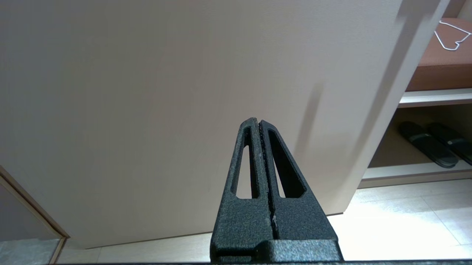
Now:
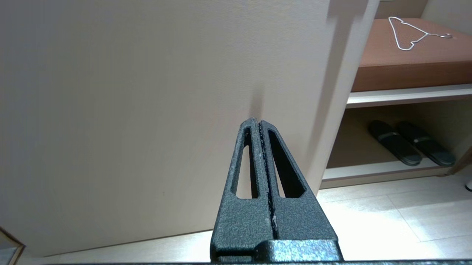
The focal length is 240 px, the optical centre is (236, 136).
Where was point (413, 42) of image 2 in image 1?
[457, 42]
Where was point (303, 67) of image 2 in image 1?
[364, 66]
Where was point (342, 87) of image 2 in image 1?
[398, 86]
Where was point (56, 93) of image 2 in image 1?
[126, 88]
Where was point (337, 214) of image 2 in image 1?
[372, 215]
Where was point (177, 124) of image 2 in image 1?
[235, 121]
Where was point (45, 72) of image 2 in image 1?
[119, 66]
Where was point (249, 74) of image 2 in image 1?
[312, 72]
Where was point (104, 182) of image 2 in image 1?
[155, 177]
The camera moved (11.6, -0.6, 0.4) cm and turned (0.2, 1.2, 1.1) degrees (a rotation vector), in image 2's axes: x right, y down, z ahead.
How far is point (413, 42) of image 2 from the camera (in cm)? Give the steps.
In image 1: (457, 42)
Lens distortion: small
Corrected for the turn = (457, 42) rotated by (-0.2, -1.2, -1.1) degrees = (446, 41)
Shift in x = 446 − 413 = 33 px
Pixels from centre = 446 − 236 = 210 px
Depth = (focal length × move right − pixels from centre × move ahead) ÷ shift = (240 × 11.6 − 210 × 0.4) ÷ 33 = (2784 − 84) ÷ 33 = 2700 ÷ 33 = 81.8 cm
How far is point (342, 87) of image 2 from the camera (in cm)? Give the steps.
In image 1: (398, 86)
Lens distortion: small
Corrected for the turn = (398, 86) rotated by (-0.2, -1.2, -1.1) degrees = (390, 85)
Shift in x = 390 − 342 = 48 px
Pixels from centre = 390 − 236 = 154 px
Depth = (focal length × move right − pixels from centre × move ahead) ÷ shift = (240 × 11.6 − 154 × 0.4) ÷ 48 = (2784 − 61.6) ÷ 48 = 2722.4 ÷ 48 = 56.7 cm
